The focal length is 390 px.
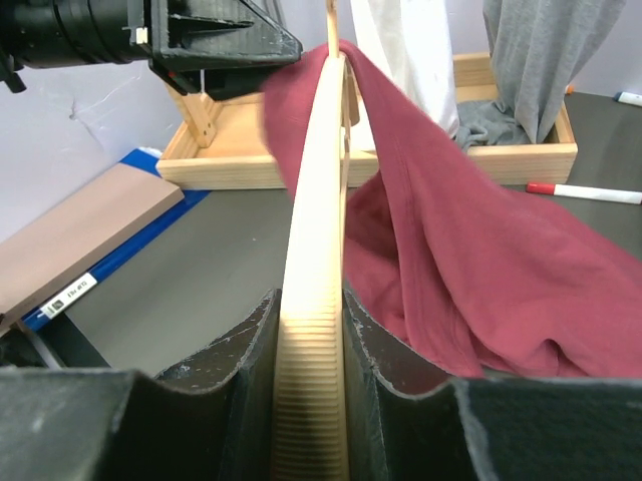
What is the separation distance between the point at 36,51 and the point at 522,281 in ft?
1.381

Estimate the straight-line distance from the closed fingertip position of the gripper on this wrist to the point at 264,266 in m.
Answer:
0.353

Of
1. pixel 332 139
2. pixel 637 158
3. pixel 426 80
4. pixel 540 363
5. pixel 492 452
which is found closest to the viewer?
pixel 492 452

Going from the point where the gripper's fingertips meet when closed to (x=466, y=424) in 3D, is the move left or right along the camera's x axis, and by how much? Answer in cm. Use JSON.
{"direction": "right", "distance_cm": 1.6}

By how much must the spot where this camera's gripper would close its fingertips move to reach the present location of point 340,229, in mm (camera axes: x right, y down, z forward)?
(10, -25, -18)

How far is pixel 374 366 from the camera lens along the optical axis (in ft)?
0.259

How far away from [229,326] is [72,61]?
29.2 cm

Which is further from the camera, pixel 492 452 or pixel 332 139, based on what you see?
pixel 332 139

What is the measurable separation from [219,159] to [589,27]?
1.491 feet

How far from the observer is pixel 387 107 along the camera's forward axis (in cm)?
24.6

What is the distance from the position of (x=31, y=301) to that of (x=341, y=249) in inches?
21.07

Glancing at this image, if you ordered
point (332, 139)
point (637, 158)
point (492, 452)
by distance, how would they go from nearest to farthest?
point (492, 452), point (332, 139), point (637, 158)

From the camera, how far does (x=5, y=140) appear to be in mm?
602

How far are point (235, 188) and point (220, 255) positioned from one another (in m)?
0.126

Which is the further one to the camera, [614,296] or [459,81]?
[459,81]

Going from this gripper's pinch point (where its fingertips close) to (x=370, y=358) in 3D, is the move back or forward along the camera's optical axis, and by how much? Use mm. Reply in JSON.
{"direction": "back", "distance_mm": 65}

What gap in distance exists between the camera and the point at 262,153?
0.637 meters

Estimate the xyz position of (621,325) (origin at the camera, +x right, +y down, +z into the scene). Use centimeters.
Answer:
(25.3, 6.8, 32.7)

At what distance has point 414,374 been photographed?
74mm

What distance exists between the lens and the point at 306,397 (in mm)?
103

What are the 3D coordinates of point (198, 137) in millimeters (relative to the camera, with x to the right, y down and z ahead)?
(-208, -180, 665)

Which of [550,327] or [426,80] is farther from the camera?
[426,80]

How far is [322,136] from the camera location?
15.2 cm

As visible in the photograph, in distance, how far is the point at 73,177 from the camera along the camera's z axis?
0.696m

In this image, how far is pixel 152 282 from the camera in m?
0.520

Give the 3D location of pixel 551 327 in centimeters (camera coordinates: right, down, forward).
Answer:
(19.9, 7.2, 33.7)

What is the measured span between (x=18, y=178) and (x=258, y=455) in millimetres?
749
